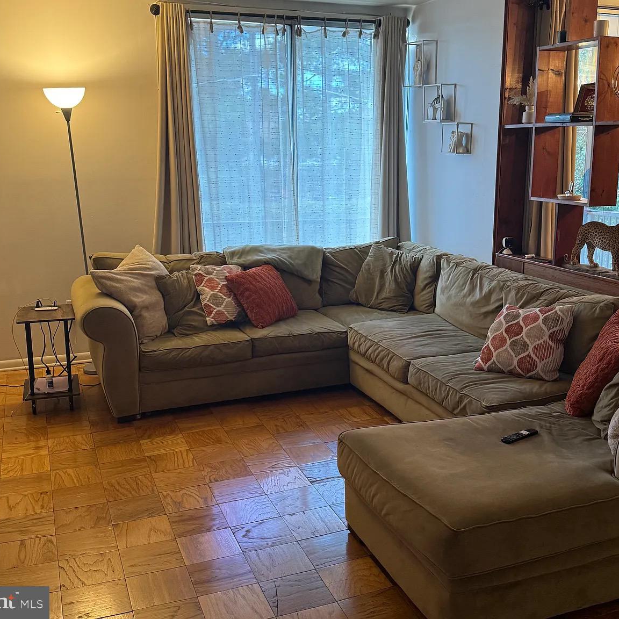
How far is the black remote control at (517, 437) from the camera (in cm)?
254.5
